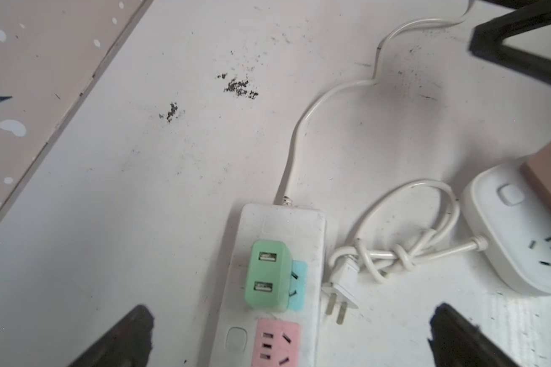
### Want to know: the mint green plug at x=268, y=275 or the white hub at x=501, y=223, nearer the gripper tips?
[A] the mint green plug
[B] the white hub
[A] the mint green plug

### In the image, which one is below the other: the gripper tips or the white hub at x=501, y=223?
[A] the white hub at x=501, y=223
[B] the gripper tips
[B] the gripper tips

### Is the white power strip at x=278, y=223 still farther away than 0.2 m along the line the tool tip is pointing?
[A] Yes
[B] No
[B] No

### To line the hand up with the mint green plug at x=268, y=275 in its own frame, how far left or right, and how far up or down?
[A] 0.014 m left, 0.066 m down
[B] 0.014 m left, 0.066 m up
[A] 0.014 m left, 0.066 m down

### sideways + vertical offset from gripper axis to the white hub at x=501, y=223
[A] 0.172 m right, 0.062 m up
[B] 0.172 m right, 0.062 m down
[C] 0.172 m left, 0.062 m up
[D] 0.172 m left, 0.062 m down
[B] 0.172 m right, 0.062 m down

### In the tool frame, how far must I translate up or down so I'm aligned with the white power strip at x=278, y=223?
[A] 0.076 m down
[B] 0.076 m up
[A] 0.076 m down

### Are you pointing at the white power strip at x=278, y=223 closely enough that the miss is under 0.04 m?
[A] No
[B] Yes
[A] No

